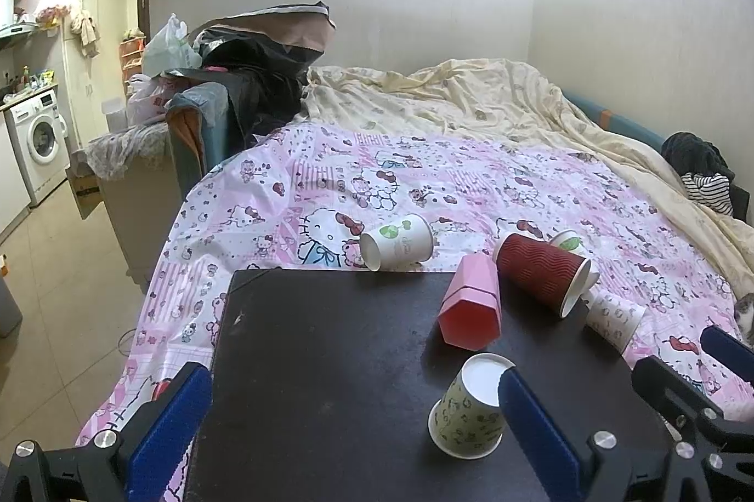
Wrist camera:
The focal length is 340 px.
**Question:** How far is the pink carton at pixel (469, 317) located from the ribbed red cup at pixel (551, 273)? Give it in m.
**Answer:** ~0.147 m

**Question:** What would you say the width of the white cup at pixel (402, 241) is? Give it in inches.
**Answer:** ~2.4 in

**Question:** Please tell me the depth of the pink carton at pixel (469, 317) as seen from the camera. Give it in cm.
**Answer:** ~32.5 cm

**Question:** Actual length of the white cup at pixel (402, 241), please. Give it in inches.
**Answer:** ~3.8 in

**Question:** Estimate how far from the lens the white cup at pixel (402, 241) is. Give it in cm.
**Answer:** ~42.7 cm

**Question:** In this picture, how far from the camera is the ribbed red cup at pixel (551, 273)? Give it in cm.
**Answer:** ~37.3 cm

